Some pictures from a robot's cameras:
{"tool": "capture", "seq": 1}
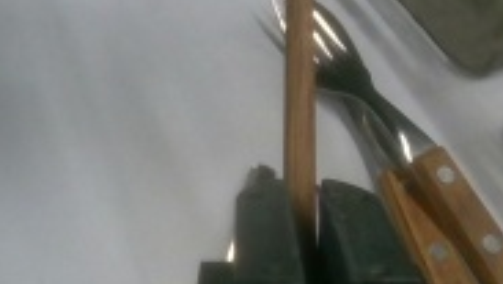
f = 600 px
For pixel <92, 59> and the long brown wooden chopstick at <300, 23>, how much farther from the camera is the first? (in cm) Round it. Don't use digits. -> Sixteen centimetres.
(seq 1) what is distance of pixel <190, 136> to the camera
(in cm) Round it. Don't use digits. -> Twenty-three centimetres.
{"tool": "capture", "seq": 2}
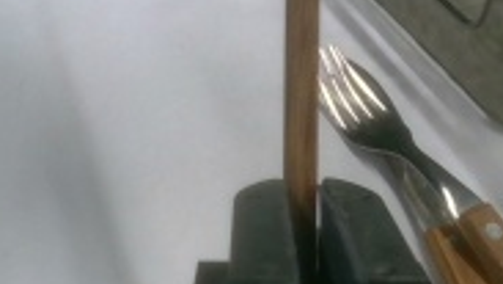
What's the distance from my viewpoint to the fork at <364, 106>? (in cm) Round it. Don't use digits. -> Twenty-six centimetres.
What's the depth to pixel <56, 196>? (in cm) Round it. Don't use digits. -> Twenty-three centimetres.
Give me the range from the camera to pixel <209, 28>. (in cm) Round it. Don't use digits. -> Thirty-one centimetres.
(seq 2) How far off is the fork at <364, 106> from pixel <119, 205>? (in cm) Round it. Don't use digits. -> Eleven centimetres.
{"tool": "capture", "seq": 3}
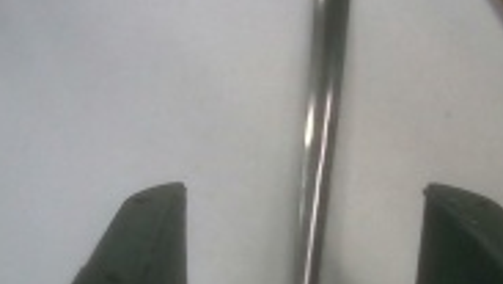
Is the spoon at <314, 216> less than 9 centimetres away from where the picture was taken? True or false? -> False.
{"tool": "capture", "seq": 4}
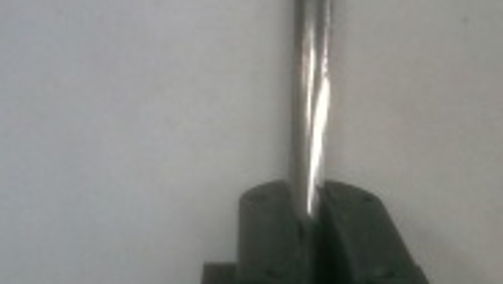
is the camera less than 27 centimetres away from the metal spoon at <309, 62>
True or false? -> True.
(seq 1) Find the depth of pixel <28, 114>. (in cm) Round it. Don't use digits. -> Twenty-four centimetres.
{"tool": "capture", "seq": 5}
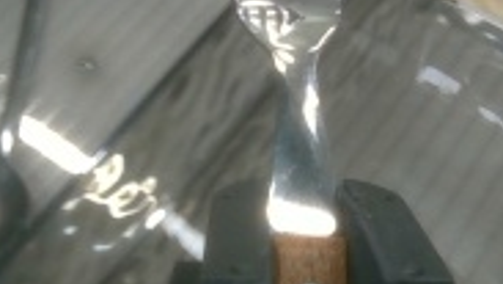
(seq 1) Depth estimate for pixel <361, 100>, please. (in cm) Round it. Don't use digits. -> Twenty-three centimetres.
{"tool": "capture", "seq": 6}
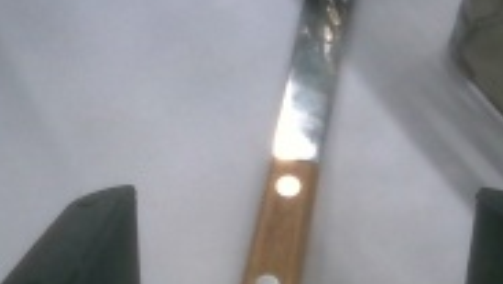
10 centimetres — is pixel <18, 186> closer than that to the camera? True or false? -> False.
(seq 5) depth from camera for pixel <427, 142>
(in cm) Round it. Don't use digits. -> Twenty-five centimetres.
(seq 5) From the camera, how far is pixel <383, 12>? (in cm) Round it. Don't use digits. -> Twenty-five centimetres.
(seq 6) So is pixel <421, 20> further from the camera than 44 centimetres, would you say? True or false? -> False.
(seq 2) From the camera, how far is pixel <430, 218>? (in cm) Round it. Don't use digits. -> Twenty-two centimetres.
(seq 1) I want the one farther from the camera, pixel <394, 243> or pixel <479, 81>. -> Pixel <479, 81>.
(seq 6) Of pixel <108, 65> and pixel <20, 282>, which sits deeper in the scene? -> Pixel <108, 65>.
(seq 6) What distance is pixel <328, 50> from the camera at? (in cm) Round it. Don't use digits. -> Nineteen centimetres.
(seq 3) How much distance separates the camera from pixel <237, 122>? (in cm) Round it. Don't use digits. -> Sixteen centimetres.
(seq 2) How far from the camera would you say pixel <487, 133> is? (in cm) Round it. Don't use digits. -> Twenty-six centimetres.
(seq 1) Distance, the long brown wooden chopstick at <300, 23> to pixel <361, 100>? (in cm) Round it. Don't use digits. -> Fourteen centimetres.
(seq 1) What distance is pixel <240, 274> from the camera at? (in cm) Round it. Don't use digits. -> Eight centimetres.
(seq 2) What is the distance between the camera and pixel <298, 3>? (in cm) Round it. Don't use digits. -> Ten centimetres.
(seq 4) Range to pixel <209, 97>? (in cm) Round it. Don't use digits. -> Thirteen centimetres.
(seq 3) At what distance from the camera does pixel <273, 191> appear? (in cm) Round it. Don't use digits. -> Fifteen centimetres.
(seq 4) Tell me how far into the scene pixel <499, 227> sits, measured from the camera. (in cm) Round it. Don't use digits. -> Eleven centimetres.
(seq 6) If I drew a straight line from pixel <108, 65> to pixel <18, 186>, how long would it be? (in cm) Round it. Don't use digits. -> Five centimetres.
